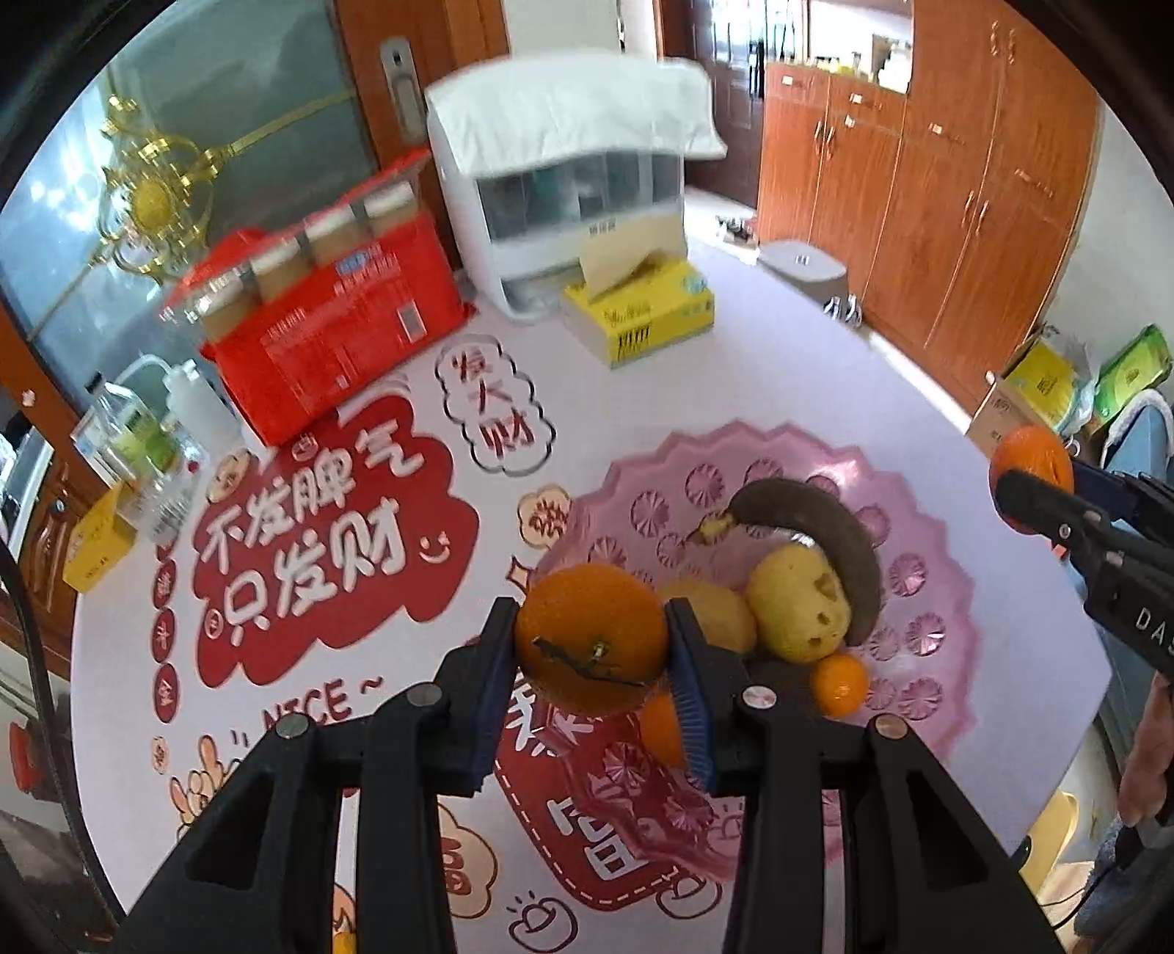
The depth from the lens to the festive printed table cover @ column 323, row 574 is 33 centimeters.
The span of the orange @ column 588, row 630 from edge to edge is 4 centimeters.
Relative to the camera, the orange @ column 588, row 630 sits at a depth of 10 centimeters.
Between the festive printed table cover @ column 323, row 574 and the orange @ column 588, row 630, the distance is 33 centimeters.
